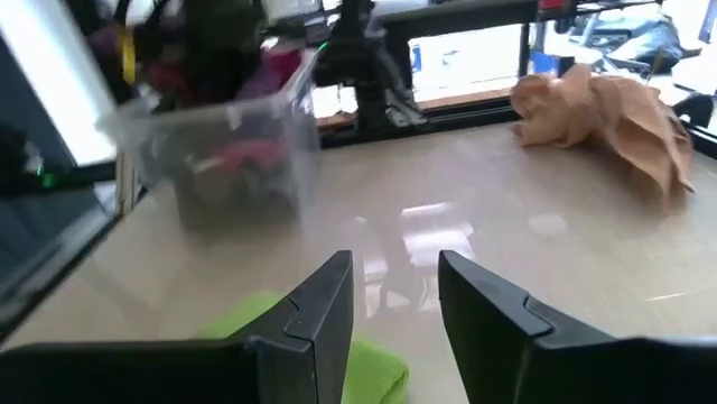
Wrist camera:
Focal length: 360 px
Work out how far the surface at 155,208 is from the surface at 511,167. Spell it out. Forty-eight centimetres.
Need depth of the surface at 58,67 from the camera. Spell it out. Two hundred thirty-one centimetres.
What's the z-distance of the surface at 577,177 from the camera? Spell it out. Forty-one centimetres.
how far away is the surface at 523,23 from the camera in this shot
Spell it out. Eighty-five centimetres.
